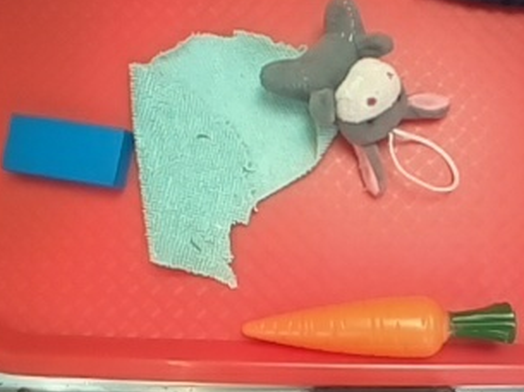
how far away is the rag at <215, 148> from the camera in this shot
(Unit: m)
Around 0.278 metres.
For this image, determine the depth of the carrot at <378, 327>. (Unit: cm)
Around 25.5 centimetres.
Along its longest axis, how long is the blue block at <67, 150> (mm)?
Around 64 millimetres.
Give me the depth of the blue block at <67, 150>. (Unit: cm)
Around 27.3 centimetres.
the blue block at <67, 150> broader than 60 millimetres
No.
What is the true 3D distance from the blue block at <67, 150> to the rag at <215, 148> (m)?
Around 0.072 metres.
